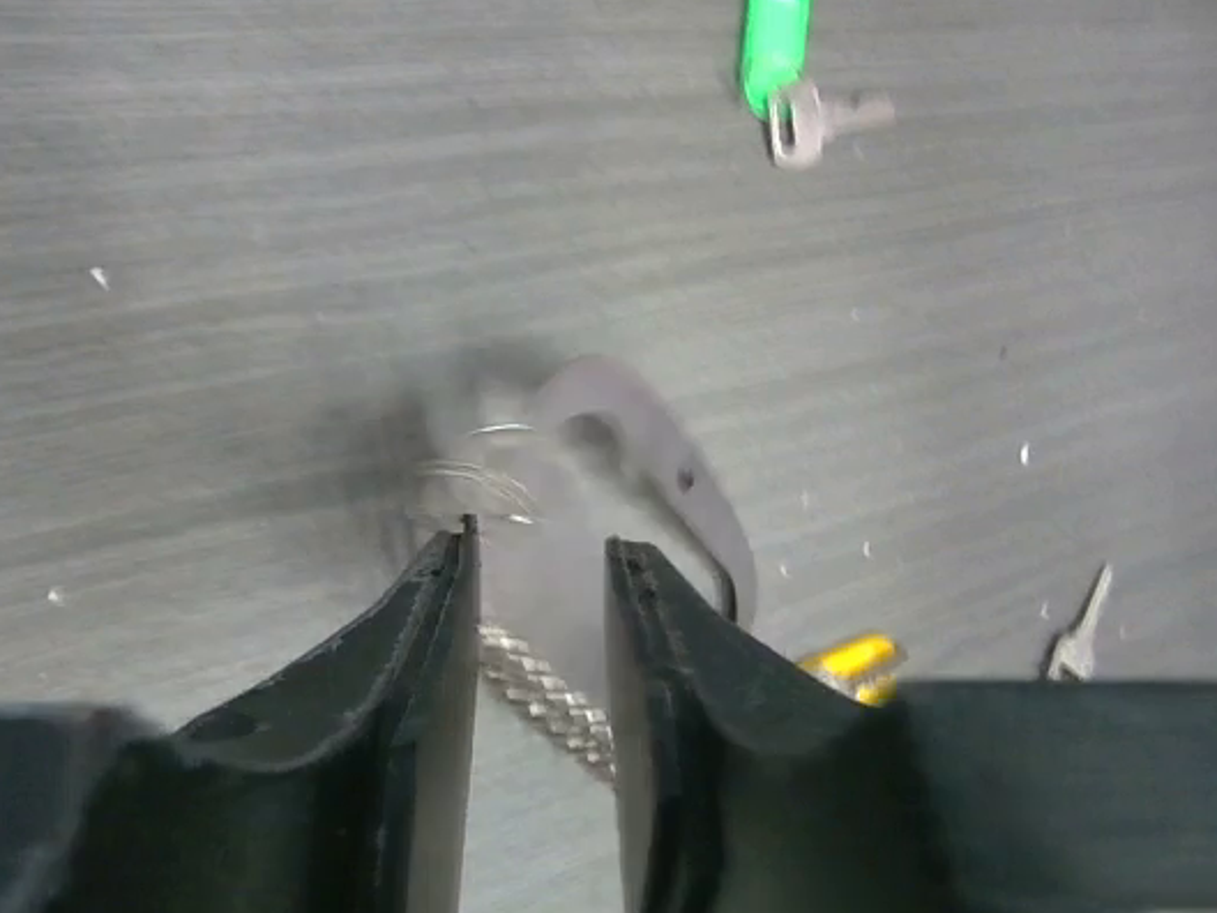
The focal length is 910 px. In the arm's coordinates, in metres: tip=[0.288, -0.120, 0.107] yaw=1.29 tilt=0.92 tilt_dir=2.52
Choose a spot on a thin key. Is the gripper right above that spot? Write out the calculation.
Thin key: pixel (807, 118)
Going straight down, the gripper lands at: (403, 504)
Gap right in the image ≈ 0.124 m
Gap up in the image ≈ 0.115 m
Image right, in the arm's axes = (cos(yaw), sin(yaw)) = (cos(1.29), sin(1.29)) = (0.277, 0.961)
Image up, in the arm's axes = (-sin(yaw), cos(yaw)) = (-0.961, 0.277)
Move = gap right * image right + gap up * image up = 0.124 * (0.277, 0.961) + 0.115 * (-0.961, 0.277) = (-0.076, 0.151) m
New position = tip + move = (0.288, -0.120) + (-0.076, 0.151) = (0.212, 0.031) m
Length of the move = sqrt((-0.076)^2 + 0.151^2) = 0.169 m
Lined up (within 0.02 m)? 0.169 >= 0.02, so no
